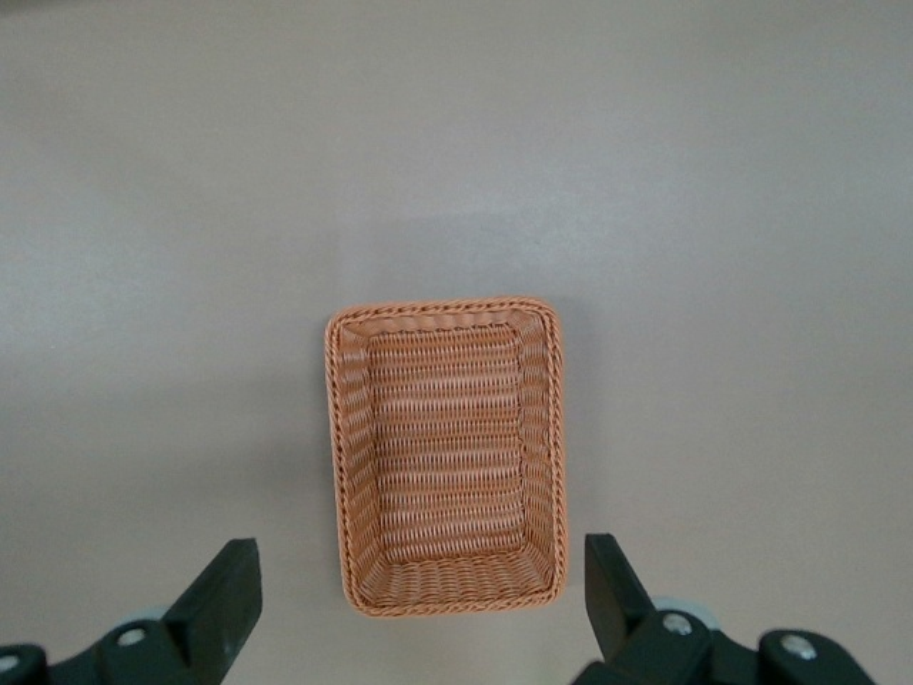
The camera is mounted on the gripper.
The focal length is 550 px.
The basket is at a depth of 24.8in.
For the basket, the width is 9.4in.
